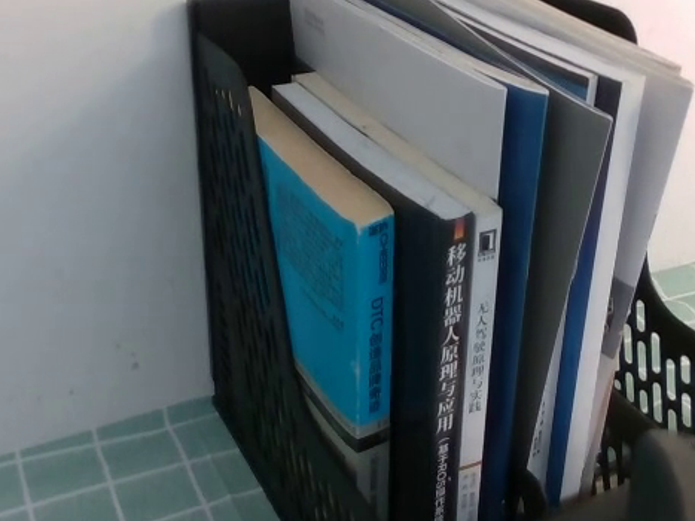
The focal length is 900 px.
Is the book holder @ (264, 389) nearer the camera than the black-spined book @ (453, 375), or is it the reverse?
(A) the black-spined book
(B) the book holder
(A)

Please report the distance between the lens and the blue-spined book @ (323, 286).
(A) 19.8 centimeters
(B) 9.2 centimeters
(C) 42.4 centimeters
(C)

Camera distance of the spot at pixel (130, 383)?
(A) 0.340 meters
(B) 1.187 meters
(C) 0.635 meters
(C)

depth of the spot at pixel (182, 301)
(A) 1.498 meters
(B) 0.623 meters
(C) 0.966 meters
(B)

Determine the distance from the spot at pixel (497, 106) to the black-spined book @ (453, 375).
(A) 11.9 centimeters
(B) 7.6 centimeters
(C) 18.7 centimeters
(A)

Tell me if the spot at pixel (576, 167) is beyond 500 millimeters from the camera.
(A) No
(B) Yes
(A)

